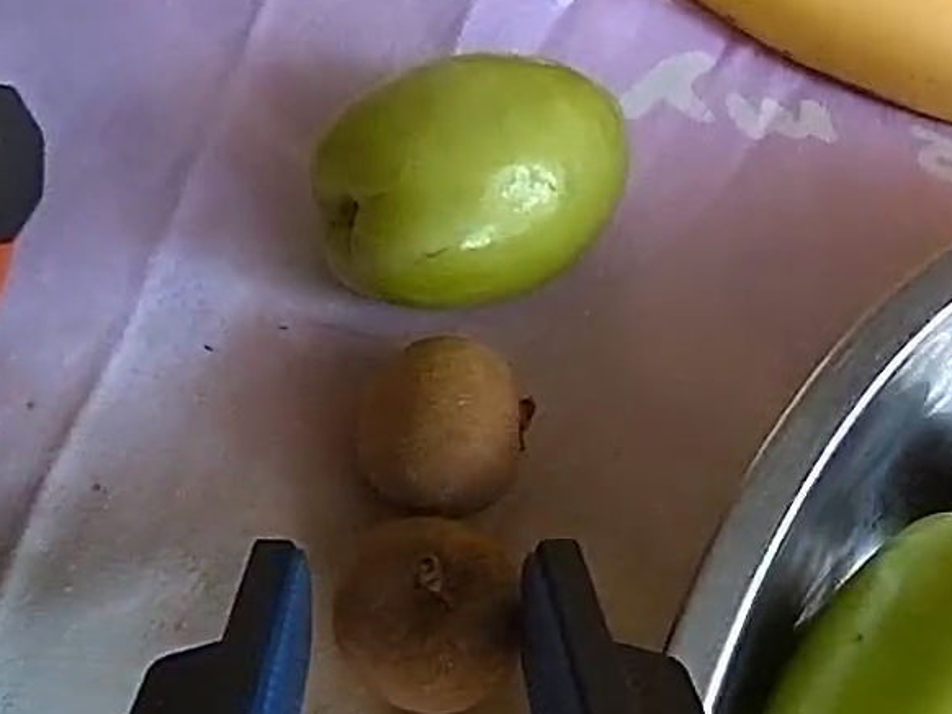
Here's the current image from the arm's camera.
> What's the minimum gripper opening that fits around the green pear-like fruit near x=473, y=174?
46 mm
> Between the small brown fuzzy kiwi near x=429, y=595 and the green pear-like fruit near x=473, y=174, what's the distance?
55 mm
